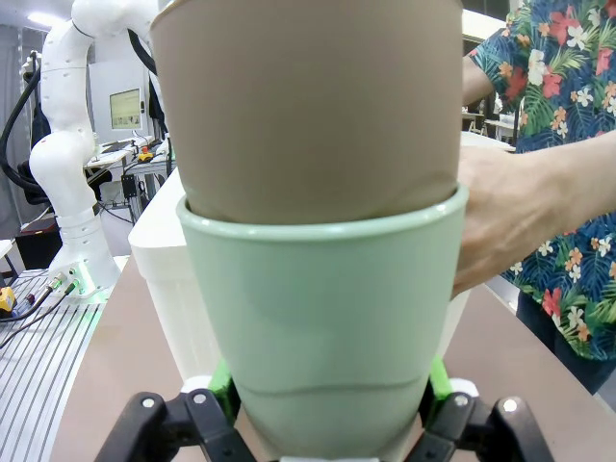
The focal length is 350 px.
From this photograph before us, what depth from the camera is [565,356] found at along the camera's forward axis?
1.542 ft

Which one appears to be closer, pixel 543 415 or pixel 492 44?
pixel 543 415

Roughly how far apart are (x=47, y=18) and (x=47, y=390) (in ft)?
18.366

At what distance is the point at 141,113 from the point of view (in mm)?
2810

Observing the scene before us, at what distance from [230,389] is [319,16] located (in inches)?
4.21

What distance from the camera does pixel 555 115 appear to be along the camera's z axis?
15.70 inches

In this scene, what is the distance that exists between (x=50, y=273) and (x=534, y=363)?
1.021m

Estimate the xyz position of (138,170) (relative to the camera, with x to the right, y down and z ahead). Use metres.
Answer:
(-1.156, -0.491, 2.123)

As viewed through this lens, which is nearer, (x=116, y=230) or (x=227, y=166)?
(x=227, y=166)

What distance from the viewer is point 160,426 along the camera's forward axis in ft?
0.278

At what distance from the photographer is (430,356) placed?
9.0cm

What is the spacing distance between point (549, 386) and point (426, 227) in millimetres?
398

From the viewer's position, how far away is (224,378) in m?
0.107

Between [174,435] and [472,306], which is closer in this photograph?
[174,435]

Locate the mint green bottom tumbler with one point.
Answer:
(318, 319)

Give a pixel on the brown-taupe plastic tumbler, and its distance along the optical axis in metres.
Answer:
[308, 107], 0.055 metres

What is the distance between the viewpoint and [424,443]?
7.7 cm

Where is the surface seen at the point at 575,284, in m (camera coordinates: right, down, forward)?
(0.418, 0.065, 0.422)

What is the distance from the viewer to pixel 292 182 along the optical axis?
6.1cm
